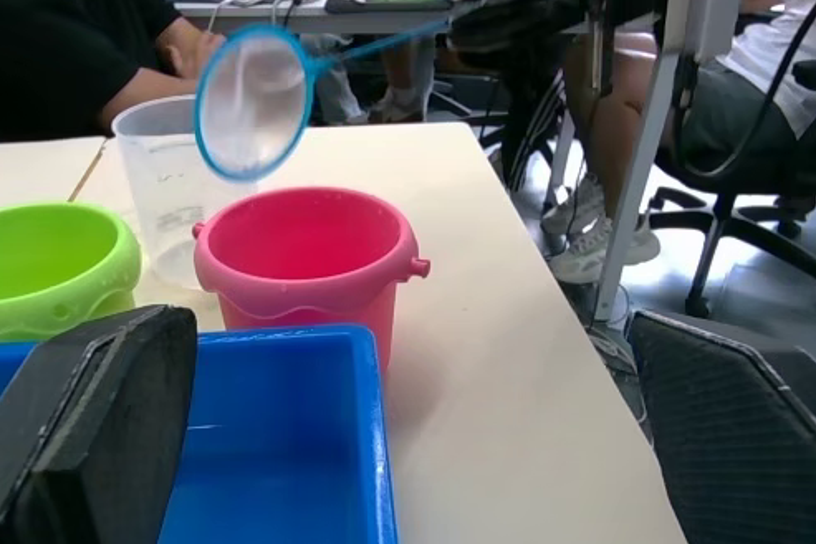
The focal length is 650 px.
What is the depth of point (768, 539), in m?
0.067
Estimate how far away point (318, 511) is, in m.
0.281
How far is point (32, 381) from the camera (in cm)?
6.6
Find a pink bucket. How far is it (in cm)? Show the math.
Position in the image: (288, 257)
Edge pixels: (196, 235), (395, 286)
Apparent size = √((395 − 196)² + (286 − 235)²) = 205 px
Real size ≈ 10.7 cm
Depth = focal length × real size / apparent size = 650 × 10.7 / 205 = 33.9 cm
